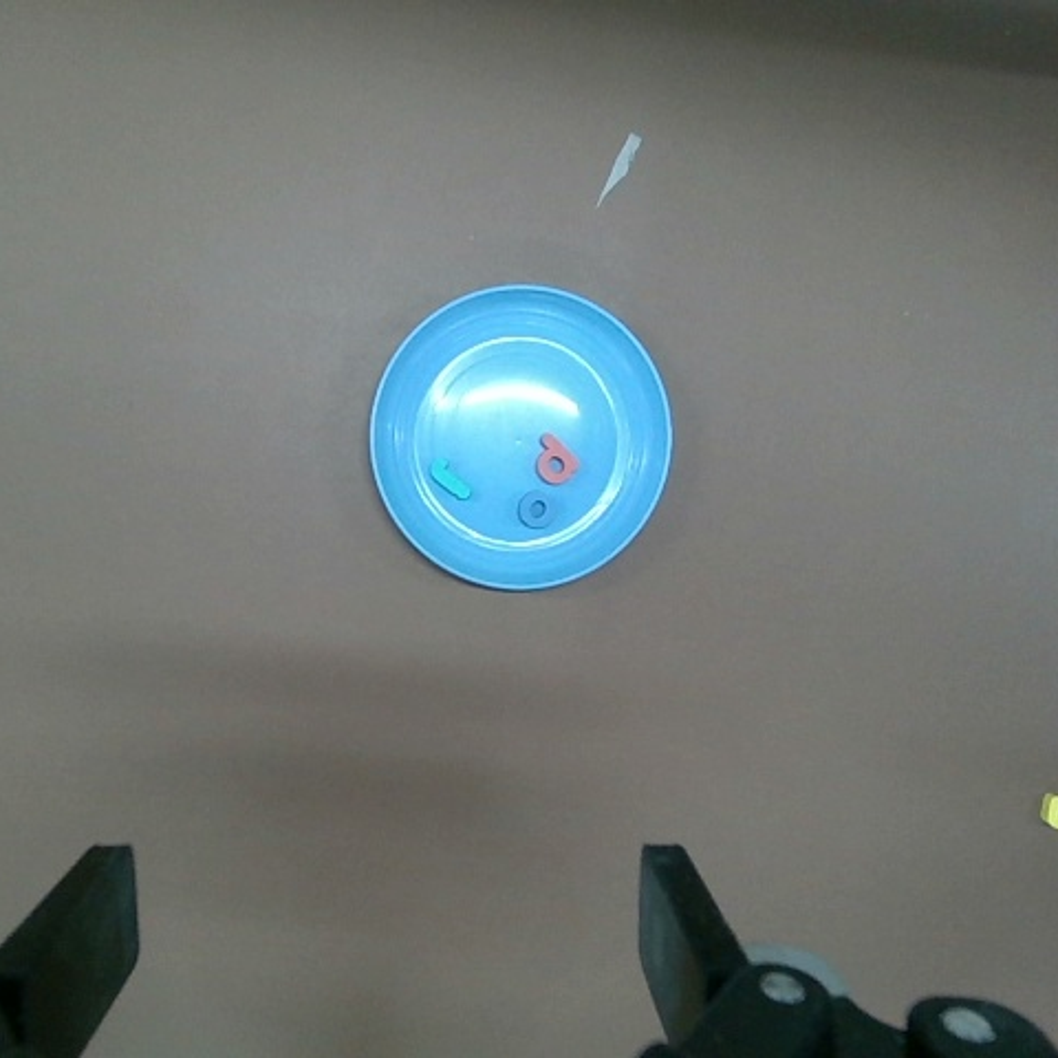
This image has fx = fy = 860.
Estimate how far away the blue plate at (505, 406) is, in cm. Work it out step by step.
True size ≈ 20.0 cm
Opposite edges: (521, 285), (521, 591)
Size in pixels = 591 - 285 = 306 px
Depth = focal length * true size / size in pixels = 860 * 20.0 / 306 = 56.2 cm
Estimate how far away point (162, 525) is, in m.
0.571
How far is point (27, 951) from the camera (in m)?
0.115
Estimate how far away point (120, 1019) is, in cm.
59.9
